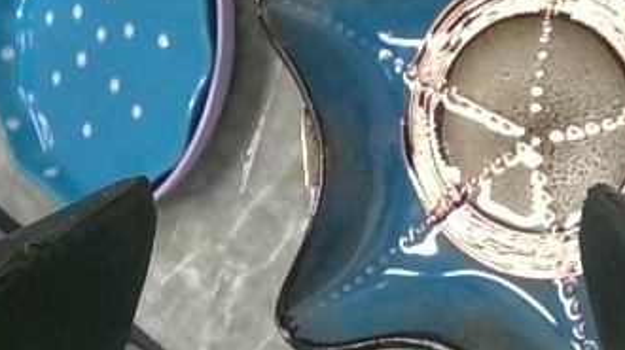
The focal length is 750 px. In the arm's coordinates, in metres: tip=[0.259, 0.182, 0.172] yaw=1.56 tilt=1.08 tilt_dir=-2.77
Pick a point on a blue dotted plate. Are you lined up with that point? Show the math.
Blue dotted plate: at (97, 14)
Spot straight below the gripper: (623, 185)
Offset right in the picture ~ -0.289 m
Offset up in the picture ~ 0.094 m
Picture right, in the arm's axes = (cos(yaw), sin(yaw)) = (cos(1.56), sin(1.56)) = (0.011, 1.000)
Picture up, in the arm's axes = (-sin(yaw), cos(yaw)) = (-1.000, 0.011)
Move = offset right * picture right + offset up * picture up = -0.289 * (0.011, 1.000) + 0.094 * (-1.000, 0.011) = (-0.097, -0.288) m
New position = tip + move = (0.259, 0.182) + (-0.097, -0.288) = (0.162, -0.106) m
Length of the move = sqrt((-0.097)**2 + (-0.288)**2) = 0.304 m
Lined up (within 0.02 m)? 0.304 >= 0.02, so no
